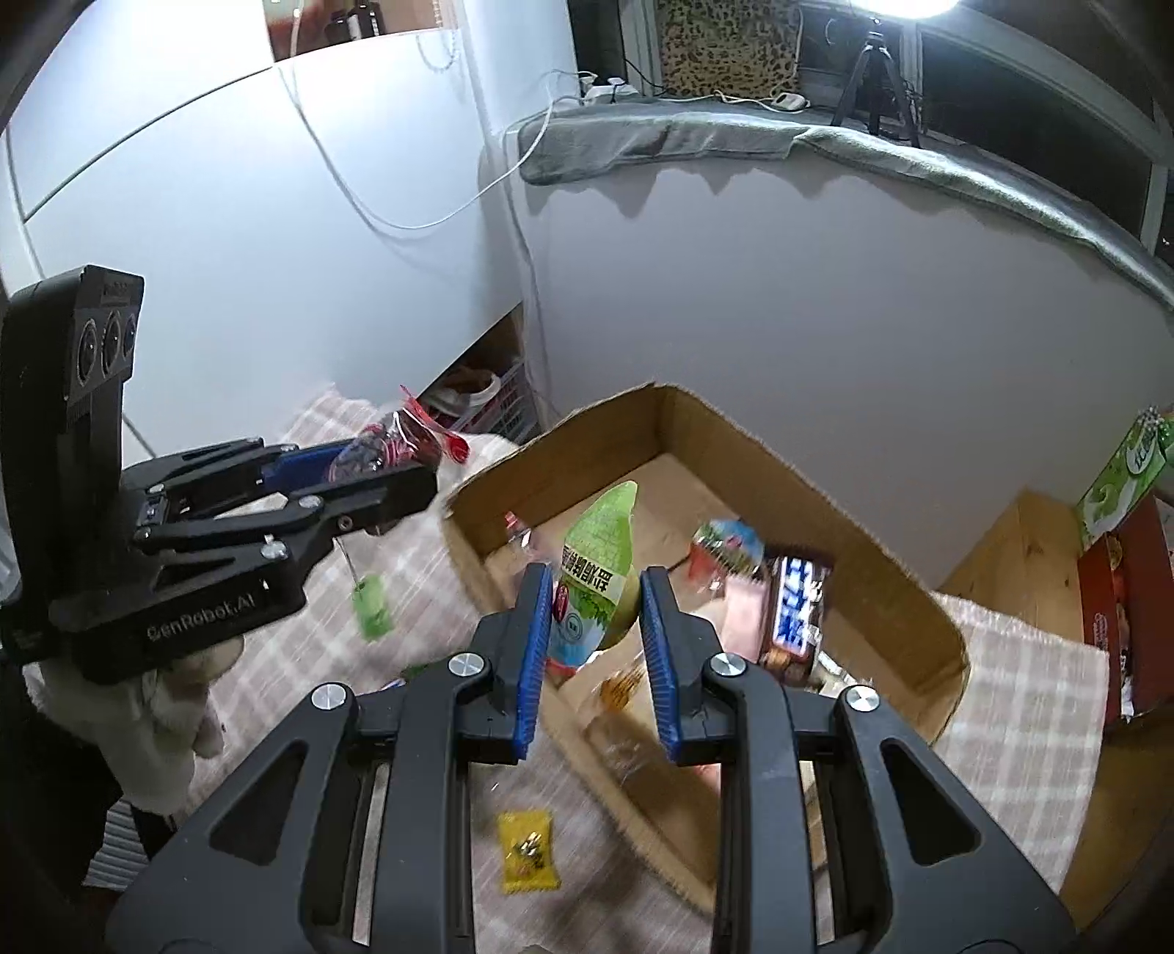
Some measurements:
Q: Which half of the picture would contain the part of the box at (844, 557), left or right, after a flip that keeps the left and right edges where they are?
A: Right
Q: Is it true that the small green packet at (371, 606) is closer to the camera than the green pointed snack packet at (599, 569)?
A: No
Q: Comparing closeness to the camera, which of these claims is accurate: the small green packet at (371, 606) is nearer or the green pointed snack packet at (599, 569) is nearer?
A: The green pointed snack packet is nearer
